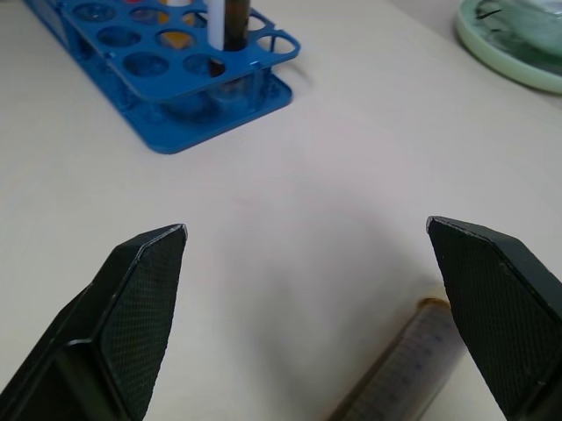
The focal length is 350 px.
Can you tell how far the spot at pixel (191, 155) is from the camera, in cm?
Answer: about 23.9 cm
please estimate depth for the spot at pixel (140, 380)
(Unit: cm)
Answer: about 6.8 cm
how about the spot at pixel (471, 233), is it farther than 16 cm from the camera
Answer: no
